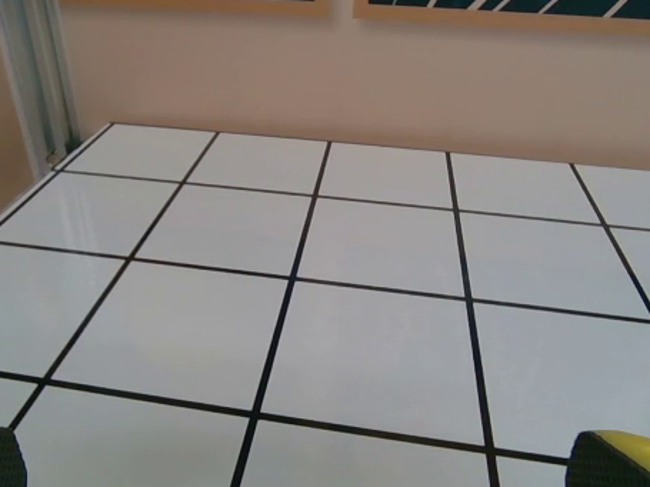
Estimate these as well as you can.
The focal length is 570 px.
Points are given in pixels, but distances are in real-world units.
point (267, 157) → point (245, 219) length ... 9.7 cm
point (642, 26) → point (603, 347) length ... 26.8 cm
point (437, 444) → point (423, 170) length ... 26.0 cm
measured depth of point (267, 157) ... 46.2 cm
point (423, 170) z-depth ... 45.4 cm
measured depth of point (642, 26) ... 42.9 cm
